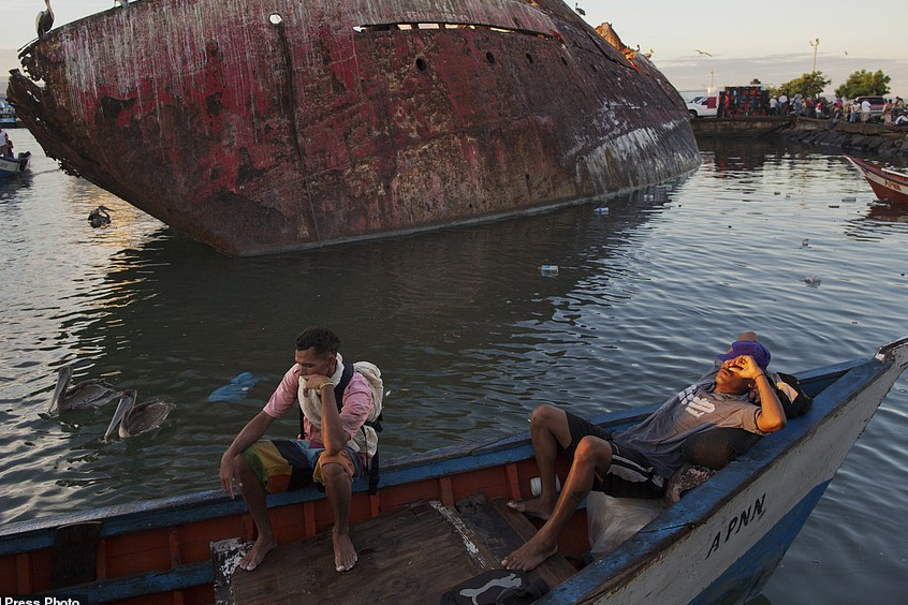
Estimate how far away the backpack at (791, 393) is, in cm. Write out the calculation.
Opposite edges: (780, 372), (800, 417)
Actual size ≈ 31.2 cm
Size in the image = sqrt((800 - 780)^2 + (417 - 372)^2) = 49 px
Focal length ≈ 660 px
Depth = focal length * actual size / size in the image = 660 * 31.2 / 49 = 420.2 cm
